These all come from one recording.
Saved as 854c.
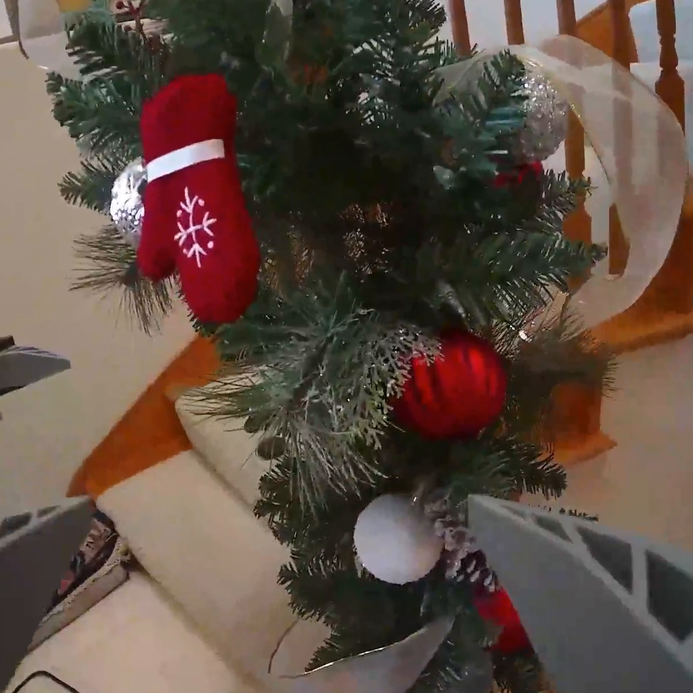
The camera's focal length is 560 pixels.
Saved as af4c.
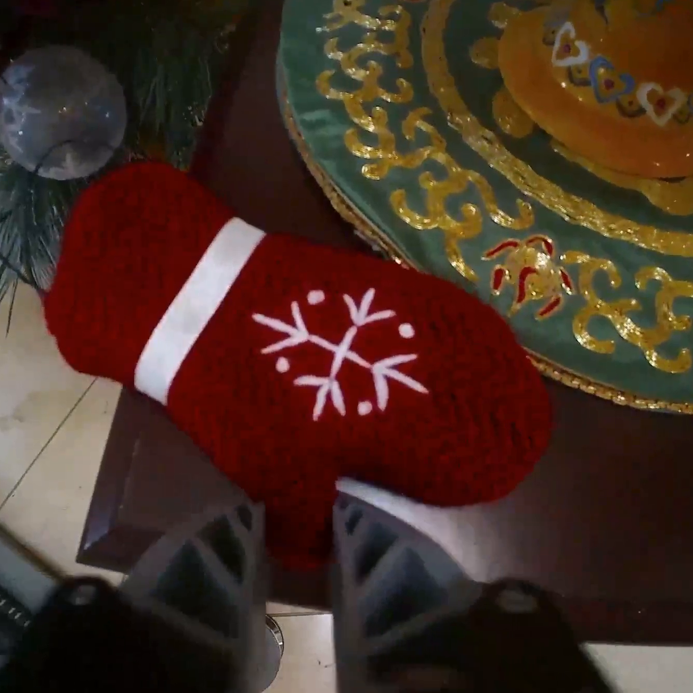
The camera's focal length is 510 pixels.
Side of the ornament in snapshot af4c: left.
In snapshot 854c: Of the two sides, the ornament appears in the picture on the left.
